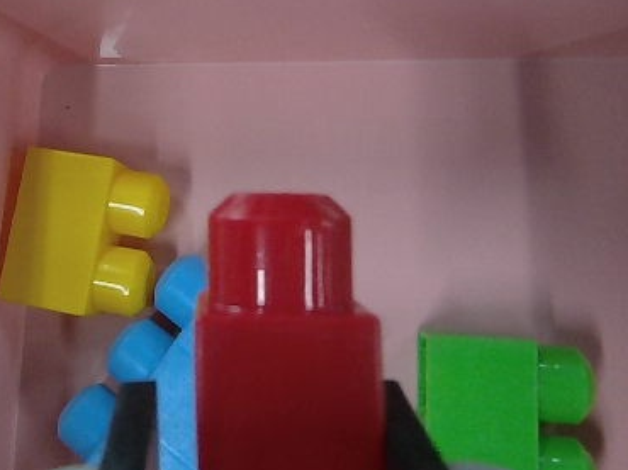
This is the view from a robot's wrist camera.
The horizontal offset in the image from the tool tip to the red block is 0.5 cm right.
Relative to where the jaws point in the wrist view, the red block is 2.1 cm up.
